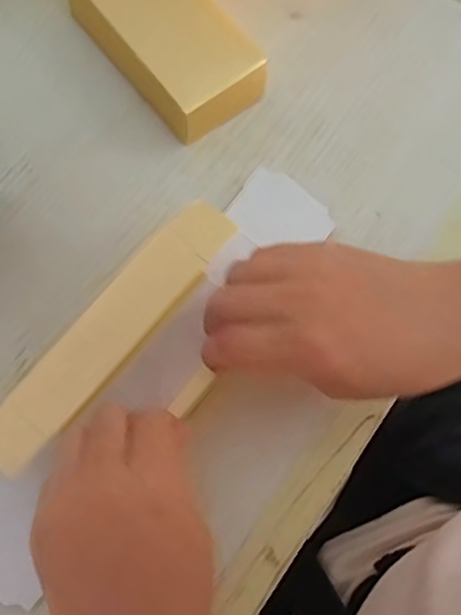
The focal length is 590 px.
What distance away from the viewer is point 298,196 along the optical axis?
1.064 feet

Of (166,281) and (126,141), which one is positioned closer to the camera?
(166,281)

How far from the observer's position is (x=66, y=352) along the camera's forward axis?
262mm

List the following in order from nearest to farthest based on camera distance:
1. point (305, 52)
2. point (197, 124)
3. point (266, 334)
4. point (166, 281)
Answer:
point (266, 334) → point (166, 281) → point (197, 124) → point (305, 52)

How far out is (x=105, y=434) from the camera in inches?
9.13

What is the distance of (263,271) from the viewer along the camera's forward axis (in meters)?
0.26

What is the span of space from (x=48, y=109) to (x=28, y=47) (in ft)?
0.14

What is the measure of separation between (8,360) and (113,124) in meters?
0.14

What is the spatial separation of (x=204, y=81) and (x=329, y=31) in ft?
0.33

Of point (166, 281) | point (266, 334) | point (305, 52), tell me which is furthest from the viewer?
point (305, 52)

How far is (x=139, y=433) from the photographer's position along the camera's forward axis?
0.24m

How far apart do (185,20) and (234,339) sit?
0.585 ft

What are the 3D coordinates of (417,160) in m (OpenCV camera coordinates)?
(0.102, -0.081, 0.344)

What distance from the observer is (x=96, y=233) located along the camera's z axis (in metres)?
0.32

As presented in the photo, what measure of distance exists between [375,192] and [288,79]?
3.29 inches

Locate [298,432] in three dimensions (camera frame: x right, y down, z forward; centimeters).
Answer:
(3.2, 6.2, 29.4)

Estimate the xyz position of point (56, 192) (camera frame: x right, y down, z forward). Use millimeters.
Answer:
(-96, -63, 317)

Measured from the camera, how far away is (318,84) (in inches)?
13.83

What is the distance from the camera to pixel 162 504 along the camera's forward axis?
20.7 centimetres

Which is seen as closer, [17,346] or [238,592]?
[238,592]

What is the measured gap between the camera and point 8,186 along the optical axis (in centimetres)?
31.7

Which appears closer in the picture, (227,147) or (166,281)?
(166,281)

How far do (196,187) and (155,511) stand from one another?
18.2 cm
